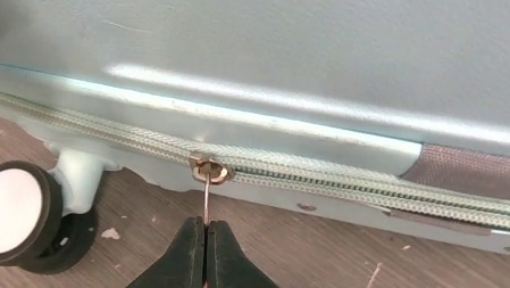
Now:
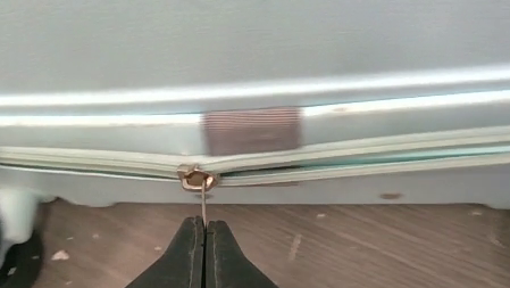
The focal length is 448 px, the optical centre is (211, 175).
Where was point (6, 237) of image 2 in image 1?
[68, 206]
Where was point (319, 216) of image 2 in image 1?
[401, 249]
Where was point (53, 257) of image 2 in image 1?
[103, 234]
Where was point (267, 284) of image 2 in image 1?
on the gripper
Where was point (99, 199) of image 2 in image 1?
[176, 187]
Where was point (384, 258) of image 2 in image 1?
out of view
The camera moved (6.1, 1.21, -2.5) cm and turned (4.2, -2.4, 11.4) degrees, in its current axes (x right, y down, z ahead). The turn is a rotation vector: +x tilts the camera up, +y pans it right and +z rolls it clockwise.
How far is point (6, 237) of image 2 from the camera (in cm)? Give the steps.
In image 1: (68, 206)
Lens distortion: small
With the camera's turn undone = (68, 206) rotated by (-4.2, 2.4, -11.4) degrees = (99, 264)
Shift in x = 99 - 6 = 93 px
Pixels from centre = 99 - 211 = -112 px
Depth = (focal length * move right - pixels from centre * move ahead) / shift = (448 * 6.1 - (-112) * (-2.5)) / 93 = (2732.8 - 280) / 93 = 2452.8 / 93 = 26.4 cm
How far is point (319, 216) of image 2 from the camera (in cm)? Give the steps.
In image 1: (401, 249)
Lens distortion: small
With the camera's turn undone = (401, 249) rotated by (-4.2, 2.4, -11.4) degrees = (441, 242)
Shift in x = 441 - 319 = 122 px
Pixels from centre = 441 - 211 = 230 px
Depth = (focal length * move right - pixels from centre * move ahead) / shift = (448 * 6.1 - 230 * (-2.5)) / 122 = (2732.8 - (-575)) / 122 = 3307.8 / 122 = 27.1 cm
